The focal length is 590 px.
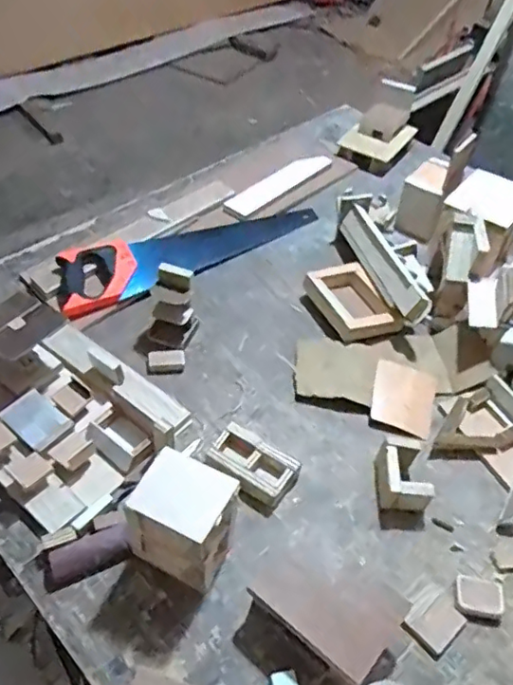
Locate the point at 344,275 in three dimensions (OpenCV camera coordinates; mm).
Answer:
(155, -117, 1050)

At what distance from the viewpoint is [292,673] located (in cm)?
61.9

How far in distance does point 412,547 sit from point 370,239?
0.533 metres

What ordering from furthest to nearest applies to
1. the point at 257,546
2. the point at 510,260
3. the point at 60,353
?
the point at 510,260, the point at 60,353, the point at 257,546

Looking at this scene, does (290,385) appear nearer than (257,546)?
No

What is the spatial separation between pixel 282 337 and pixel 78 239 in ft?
1.459

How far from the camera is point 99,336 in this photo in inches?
38.72

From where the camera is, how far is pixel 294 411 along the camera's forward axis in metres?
0.877

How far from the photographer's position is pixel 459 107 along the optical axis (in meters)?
1.683

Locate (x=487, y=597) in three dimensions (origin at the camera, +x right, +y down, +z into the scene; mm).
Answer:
(278, 306, 704)

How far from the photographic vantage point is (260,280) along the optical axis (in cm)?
107.9

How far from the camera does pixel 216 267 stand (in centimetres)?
109.0

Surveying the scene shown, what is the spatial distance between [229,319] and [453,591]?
0.534 m

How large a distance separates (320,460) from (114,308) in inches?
16.98

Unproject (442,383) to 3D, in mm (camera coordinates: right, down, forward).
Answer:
(289, 65, 925)

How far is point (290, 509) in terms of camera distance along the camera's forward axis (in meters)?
0.760

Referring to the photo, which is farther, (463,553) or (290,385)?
(290,385)

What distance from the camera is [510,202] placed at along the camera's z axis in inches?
40.79

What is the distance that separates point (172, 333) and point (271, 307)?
185 mm

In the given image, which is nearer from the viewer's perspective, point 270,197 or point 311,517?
point 311,517

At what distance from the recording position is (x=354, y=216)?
108.0 cm

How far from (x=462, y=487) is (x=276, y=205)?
67.6cm

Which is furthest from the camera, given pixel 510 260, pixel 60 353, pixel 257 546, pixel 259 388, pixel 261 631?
pixel 510 260
